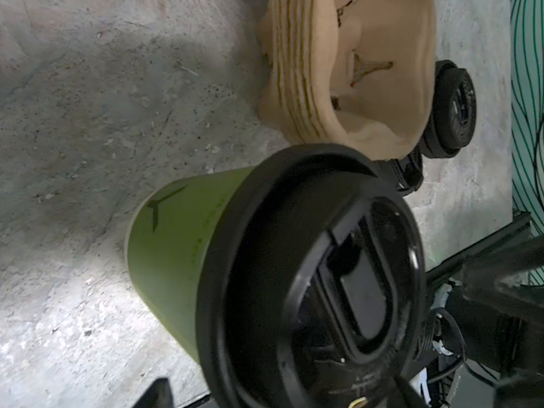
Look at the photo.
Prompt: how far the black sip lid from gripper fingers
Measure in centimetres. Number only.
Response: 2.8

